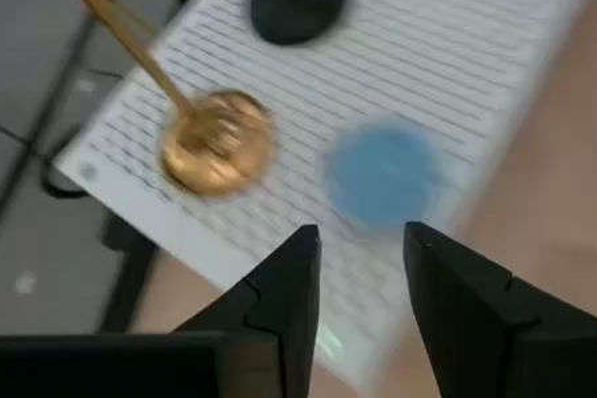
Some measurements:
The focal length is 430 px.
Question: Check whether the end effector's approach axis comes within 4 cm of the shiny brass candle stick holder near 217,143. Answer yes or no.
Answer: No.

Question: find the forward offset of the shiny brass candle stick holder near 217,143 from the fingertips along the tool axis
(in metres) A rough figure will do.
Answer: Approx. 0.12 m.

